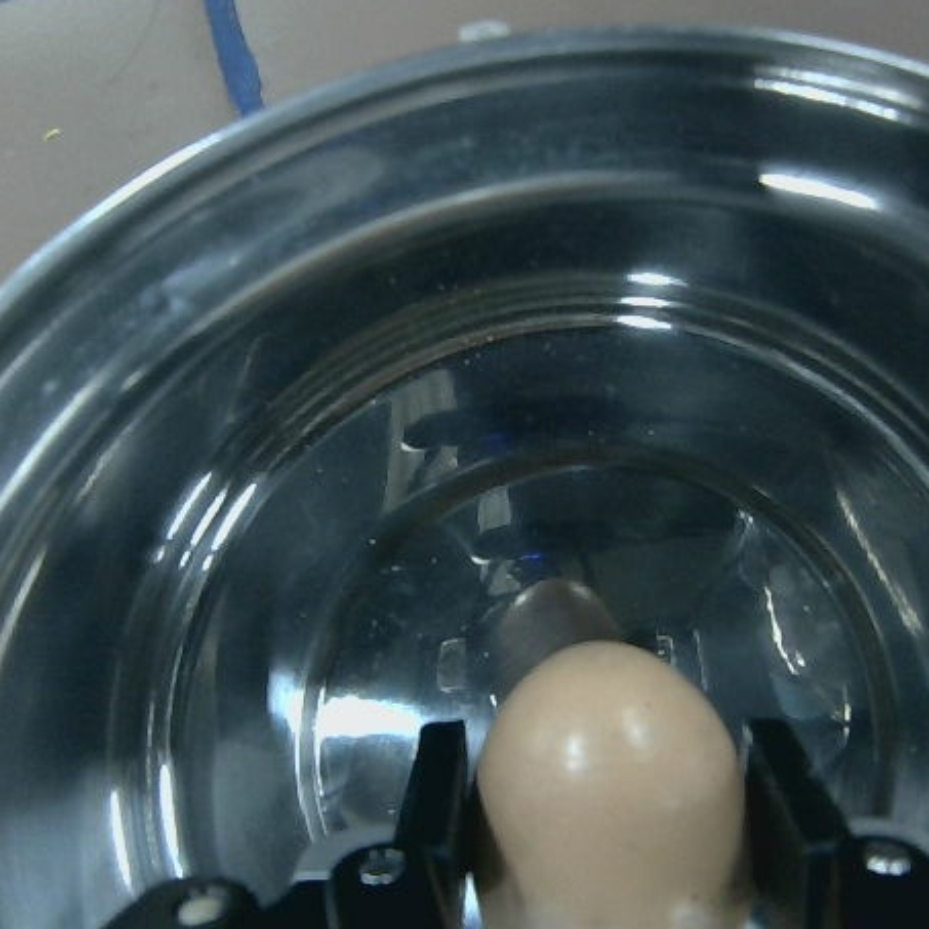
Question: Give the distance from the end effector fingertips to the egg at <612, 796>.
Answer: Approx. 3.0 cm

